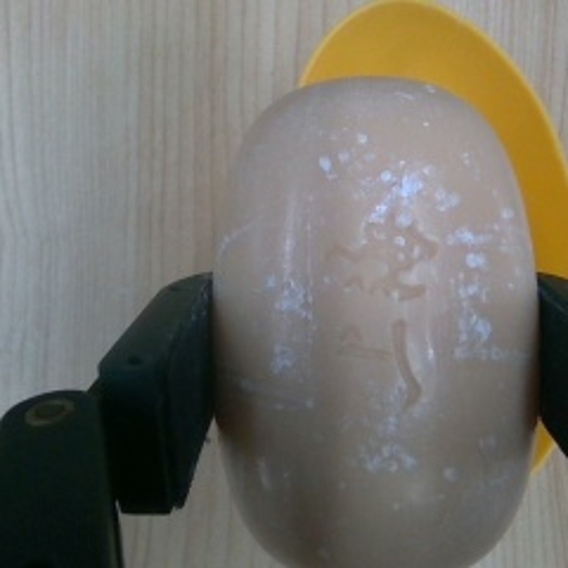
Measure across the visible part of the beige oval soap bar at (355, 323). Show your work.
True span ≈ 5.3 cm
Edges: (216, 323), (536, 323)
Apparent span = 536 - 216 = 320 px
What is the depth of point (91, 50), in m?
0.181
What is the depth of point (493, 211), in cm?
8.3
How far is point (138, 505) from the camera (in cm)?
7.0
